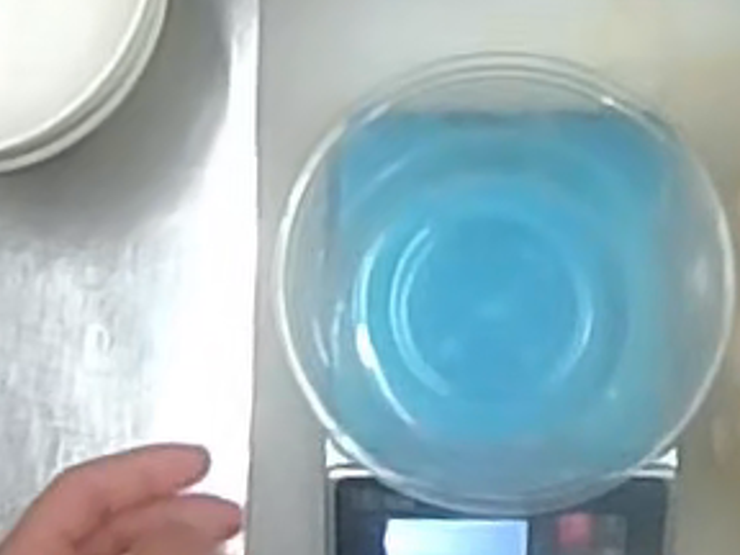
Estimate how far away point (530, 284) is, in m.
0.58
